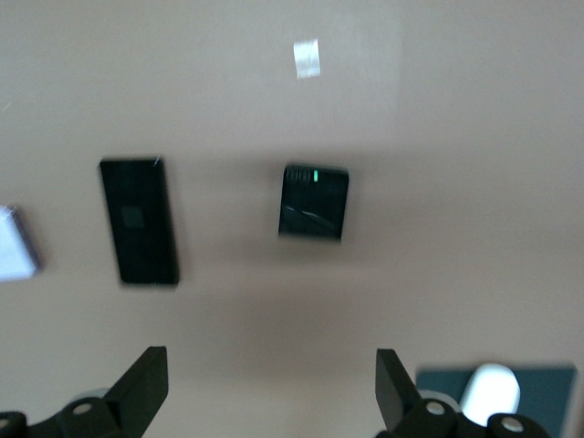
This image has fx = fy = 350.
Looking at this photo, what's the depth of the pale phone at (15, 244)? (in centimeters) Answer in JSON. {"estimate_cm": 41.1}
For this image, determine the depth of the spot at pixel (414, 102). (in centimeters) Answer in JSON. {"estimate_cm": 36.0}
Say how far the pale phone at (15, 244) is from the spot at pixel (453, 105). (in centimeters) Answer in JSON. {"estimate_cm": 51.3}
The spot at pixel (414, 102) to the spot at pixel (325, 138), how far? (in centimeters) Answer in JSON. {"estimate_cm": 9.7}
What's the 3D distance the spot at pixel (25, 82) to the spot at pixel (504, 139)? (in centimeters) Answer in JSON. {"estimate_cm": 50.3}
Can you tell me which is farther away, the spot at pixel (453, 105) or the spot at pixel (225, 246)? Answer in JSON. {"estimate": "spot at pixel (225, 246)"}
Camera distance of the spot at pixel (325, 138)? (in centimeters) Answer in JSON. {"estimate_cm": 37.5}
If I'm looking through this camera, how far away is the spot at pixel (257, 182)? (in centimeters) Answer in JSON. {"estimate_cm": 39.3}
